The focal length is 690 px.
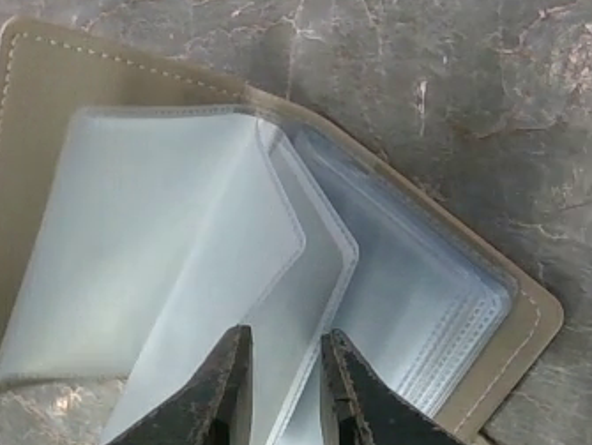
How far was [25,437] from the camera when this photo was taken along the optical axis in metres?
0.337

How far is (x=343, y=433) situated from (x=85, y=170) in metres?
0.107

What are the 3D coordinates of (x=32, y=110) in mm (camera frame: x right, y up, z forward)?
(-62, 26, 165)

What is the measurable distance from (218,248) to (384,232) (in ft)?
0.140

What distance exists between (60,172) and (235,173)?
43 millimetres

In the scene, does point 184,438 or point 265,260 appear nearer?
point 184,438

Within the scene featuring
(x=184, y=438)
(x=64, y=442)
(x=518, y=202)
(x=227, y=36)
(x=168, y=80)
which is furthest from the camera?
(x=64, y=442)

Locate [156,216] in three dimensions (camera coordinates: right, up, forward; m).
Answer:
(-0.036, 0.001, 0.180)

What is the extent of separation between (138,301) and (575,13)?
0.130 m

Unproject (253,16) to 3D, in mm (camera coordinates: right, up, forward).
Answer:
(-12, 57, 196)

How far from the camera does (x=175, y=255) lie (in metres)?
0.187

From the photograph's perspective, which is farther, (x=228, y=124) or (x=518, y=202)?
(x=228, y=124)

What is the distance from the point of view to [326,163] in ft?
0.571

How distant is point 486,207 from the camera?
158 millimetres

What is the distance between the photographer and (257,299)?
16.1cm

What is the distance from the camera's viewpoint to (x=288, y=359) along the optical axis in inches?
6.22

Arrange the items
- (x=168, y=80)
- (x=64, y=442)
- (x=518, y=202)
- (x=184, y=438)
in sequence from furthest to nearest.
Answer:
(x=64, y=442), (x=168, y=80), (x=518, y=202), (x=184, y=438)

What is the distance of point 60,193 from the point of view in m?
0.171

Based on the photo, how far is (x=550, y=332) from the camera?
5.94 inches

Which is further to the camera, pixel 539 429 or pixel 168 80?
pixel 168 80

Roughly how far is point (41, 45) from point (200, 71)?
39mm

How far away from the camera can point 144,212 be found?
7.02 inches

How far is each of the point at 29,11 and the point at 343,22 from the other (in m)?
0.155
